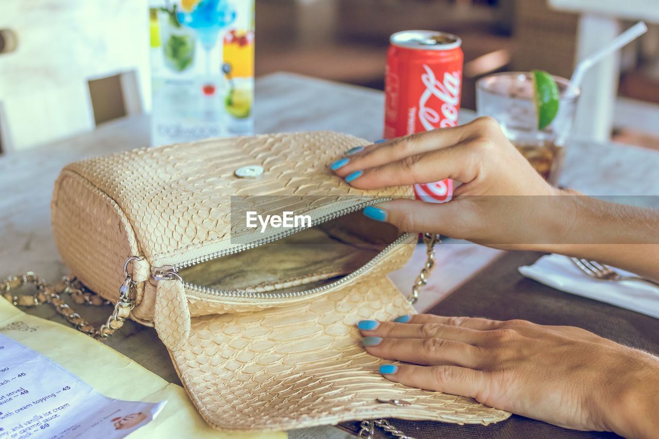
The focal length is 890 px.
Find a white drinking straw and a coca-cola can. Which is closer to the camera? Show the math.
White drinking straw: pixel (604, 53), depth ~ 69.8 cm
Coca-cola can: pixel (423, 91), depth ~ 61.4 cm
Compare the depths: 61.4 < 69.8
Answer: coca-cola can
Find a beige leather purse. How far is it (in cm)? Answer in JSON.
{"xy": [249, 277], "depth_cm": 55.4}
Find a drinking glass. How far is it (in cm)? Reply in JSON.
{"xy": [524, 118], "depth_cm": 71.1}
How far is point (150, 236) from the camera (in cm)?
49.2
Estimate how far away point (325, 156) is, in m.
0.57
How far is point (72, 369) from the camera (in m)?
0.49
